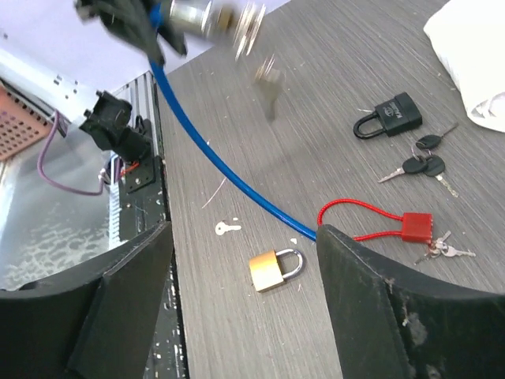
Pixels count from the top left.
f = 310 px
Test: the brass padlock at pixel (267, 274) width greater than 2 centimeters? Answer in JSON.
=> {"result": true}
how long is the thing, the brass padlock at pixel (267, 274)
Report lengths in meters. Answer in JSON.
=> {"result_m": 0.071}
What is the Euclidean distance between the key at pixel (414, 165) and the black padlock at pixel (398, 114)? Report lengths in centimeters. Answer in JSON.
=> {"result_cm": 8.0}
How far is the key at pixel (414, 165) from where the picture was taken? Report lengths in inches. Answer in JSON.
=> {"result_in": 15.9}
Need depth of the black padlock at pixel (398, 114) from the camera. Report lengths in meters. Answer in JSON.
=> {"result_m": 0.435}
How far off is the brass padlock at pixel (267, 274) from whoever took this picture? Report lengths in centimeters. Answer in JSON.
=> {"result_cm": 40.9}
